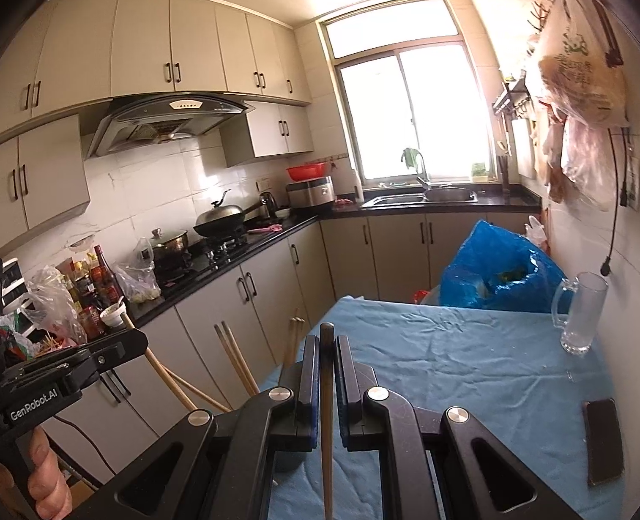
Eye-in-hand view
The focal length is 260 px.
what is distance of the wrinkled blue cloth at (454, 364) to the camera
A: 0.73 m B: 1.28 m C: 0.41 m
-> C
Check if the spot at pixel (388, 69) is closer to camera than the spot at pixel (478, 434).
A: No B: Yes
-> A
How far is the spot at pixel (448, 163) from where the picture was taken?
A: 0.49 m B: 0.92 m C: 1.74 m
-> C
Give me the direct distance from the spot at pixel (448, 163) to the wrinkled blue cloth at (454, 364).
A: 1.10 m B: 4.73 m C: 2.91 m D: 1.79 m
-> D
